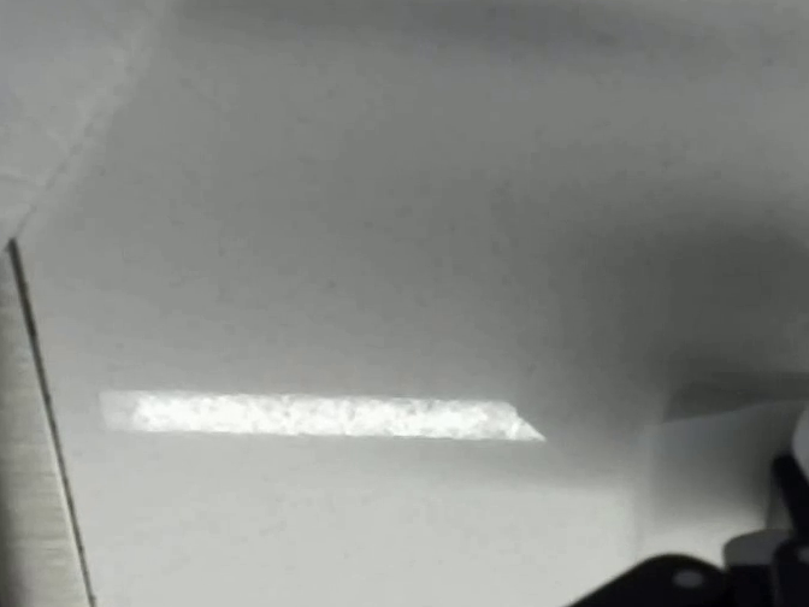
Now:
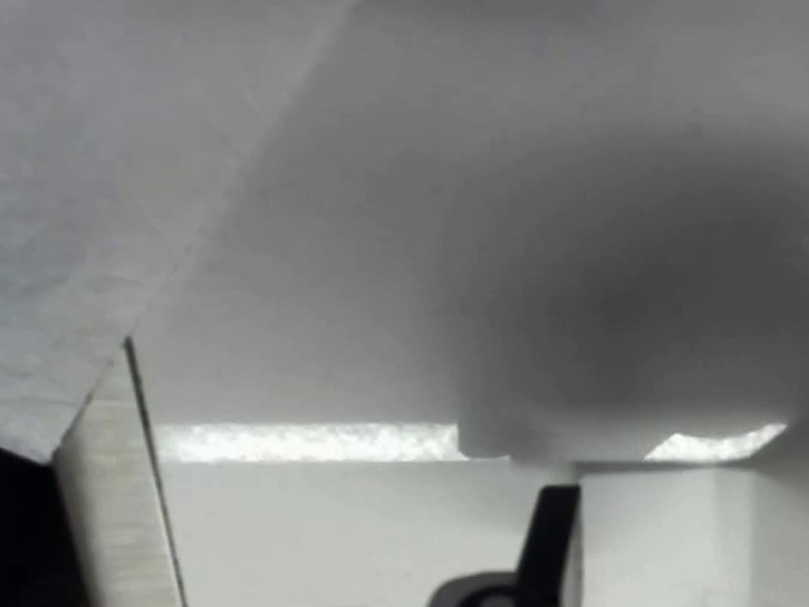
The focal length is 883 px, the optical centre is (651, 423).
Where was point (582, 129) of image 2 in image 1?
[487, 34]
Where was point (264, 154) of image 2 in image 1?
[153, 48]
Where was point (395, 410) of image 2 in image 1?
[294, 327]
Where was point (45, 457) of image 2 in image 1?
out of view
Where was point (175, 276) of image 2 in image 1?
[61, 175]
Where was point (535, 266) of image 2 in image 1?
[439, 180]
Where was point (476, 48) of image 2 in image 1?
out of view
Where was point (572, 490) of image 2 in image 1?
moved
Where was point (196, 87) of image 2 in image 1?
out of view
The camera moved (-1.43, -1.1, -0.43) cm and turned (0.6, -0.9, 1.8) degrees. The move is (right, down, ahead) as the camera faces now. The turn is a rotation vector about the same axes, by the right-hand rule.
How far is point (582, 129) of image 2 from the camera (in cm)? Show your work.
Match in image 1: (487, 34)
Lens distortion: small
With the camera's turn undone = (487, 34) rotated by (-0.6, 0.9, -1.8) degrees = (490, 51)
Parallax in x = 490 − 582 = -92 px
Pixels from centre = 490 − 651 = -161 px
Depth = (focal length × move right − pixels from centre × move ahead) / parallax = (883 × (-1.43) − (-161) × (-0.43)) / (-92) = (-1262.69 − 69.23) / (-92) = -1331.92 / (-92) = 14.5 cm
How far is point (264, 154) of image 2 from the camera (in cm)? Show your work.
Match in image 1: (153, 48)
Lens distortion: small
With the camera's turn undone = (153, 48) rotated by (-0.6, 0.9, -1.8) degrees = (162, 77)
Parallax in x = 162 − 264 = -102 px
Pixels from centre = 162 − 651 = -489 px
Depth = (focal length × move right − pixels from centre × move ahead) / parallax = (883 × (-1.43) − (-489) × (-0.43)) / (-102) = (-1262.69 − 210.27) / (-102) = -1472.96 / (-102) = 14.4 cm
